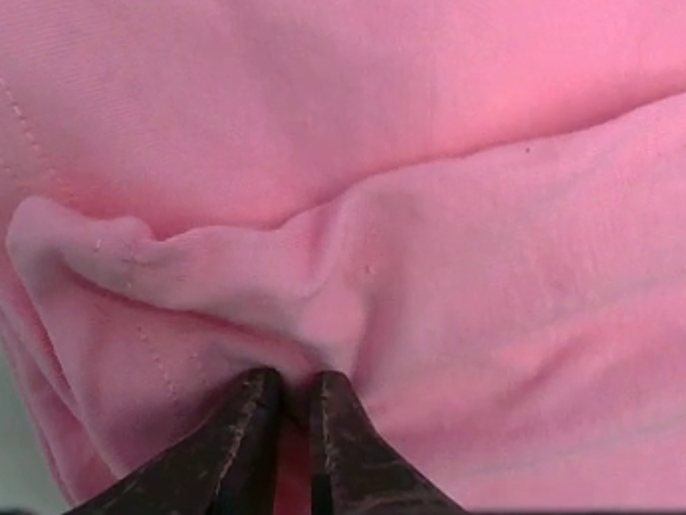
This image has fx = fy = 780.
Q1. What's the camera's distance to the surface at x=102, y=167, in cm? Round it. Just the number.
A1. 14

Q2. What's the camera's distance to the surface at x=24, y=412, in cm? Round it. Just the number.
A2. 15

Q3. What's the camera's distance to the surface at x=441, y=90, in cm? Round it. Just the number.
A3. 14

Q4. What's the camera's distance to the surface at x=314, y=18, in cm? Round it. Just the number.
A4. 13

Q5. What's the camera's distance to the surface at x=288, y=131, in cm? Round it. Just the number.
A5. 14

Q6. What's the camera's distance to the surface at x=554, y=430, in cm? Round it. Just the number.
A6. 15

